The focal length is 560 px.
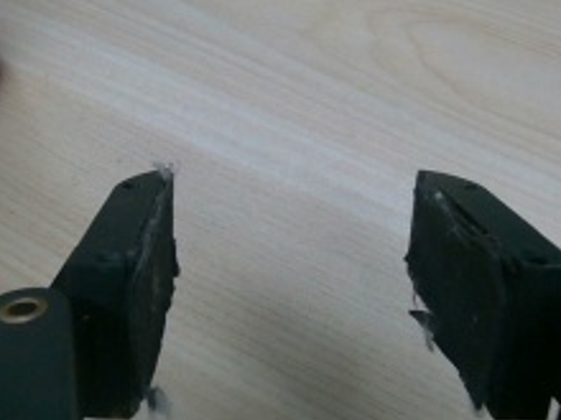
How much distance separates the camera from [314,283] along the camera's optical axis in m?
0.142

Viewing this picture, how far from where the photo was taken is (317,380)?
0.436 feet

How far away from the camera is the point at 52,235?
0.145 metres

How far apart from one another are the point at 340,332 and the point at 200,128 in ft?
0.226

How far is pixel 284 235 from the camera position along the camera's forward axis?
0.483ft

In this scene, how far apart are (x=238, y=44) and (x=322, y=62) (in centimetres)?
2.7

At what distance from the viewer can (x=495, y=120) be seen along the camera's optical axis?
164 mm

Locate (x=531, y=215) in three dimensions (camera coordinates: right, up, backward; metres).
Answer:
(0.067, -0.001, -0.152)

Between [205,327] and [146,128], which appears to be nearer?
[205,327]

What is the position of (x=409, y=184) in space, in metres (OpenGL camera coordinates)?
(0.035, 0.007, -0.155)

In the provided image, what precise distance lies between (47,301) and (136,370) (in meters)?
0.015

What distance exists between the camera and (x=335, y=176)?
0.508 ft

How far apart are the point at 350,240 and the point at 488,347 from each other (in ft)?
0.234

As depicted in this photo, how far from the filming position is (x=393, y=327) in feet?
0.455

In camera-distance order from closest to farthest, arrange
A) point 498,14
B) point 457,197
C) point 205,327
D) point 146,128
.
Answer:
point 457,197 → point 205,327 → point 146,128 → point 498,14

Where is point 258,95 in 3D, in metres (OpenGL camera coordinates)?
(-0.007, 0.035, -0.165)

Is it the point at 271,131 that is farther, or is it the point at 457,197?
the point at 271,131

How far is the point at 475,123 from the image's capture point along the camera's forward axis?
0.163 m

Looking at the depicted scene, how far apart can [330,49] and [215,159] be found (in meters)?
0.052

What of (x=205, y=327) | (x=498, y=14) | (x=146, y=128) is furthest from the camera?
(x=498, y=14)

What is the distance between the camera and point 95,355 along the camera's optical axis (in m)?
0.073

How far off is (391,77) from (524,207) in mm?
53

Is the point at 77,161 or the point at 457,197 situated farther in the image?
the point at 77,161
